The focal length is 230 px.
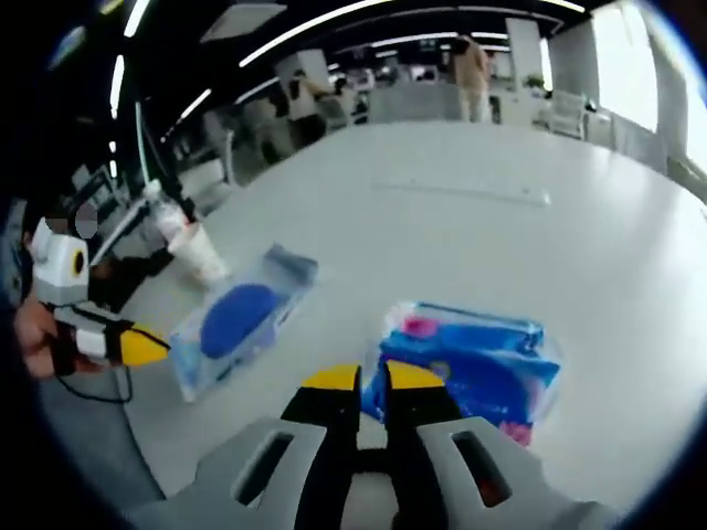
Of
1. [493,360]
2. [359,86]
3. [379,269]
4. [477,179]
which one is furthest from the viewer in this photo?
[359,86]

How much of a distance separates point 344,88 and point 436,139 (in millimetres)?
2646

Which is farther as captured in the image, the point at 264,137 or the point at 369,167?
the point at 264,137

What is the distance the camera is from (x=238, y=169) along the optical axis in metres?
3.437

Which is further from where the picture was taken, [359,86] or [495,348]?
[359,86]

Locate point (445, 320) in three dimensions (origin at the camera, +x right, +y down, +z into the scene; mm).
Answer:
(71, 53, 189)

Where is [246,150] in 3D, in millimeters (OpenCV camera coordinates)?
(-2106, -1963, 3531)

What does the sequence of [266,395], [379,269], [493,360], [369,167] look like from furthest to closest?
[369,167] > [379,269] > [266,395] > [493,360]

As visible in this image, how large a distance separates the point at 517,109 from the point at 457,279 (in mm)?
3013

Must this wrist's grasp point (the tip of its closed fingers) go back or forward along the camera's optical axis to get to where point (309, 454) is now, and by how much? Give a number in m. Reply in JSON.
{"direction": "back", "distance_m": 0.085}

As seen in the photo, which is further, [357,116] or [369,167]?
[357,116]

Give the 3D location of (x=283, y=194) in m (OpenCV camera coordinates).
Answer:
(-0.177, -0.143, 0.484)

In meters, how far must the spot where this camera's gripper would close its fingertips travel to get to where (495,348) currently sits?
0.090

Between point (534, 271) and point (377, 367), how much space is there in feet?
0.610

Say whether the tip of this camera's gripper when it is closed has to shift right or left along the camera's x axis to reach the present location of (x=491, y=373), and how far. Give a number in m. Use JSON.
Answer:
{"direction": "right", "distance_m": 0.076}

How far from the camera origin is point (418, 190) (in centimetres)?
36.5

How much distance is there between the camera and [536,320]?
0.162m

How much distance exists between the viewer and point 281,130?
338.5cm

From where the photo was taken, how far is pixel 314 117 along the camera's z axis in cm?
277.4

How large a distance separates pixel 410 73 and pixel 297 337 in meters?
3.480

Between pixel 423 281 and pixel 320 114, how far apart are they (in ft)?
10.443

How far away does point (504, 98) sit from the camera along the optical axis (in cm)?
188.9

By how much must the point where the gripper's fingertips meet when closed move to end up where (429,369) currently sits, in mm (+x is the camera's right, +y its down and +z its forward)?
(36, 24, 23)

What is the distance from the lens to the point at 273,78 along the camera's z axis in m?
2.953

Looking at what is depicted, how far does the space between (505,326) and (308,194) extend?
406mm

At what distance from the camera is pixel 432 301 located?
0.681 ft

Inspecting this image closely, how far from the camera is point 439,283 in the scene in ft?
0.728
